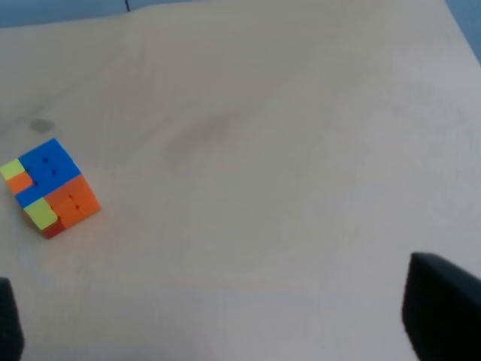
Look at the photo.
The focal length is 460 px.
[request] How broad is the block at (39, 210)?
a: 0.019 metres
b: 0.041 metres
[reply] a: 0.019 metres
[request] Between the block at (39, 210) and the puzzle cube at (49, 187), how far is it?
a: 0.083 metres
b: 0.043 metres
c: 0.022 metres
d: 0.011 metres
[reply] c: 0.022 metres
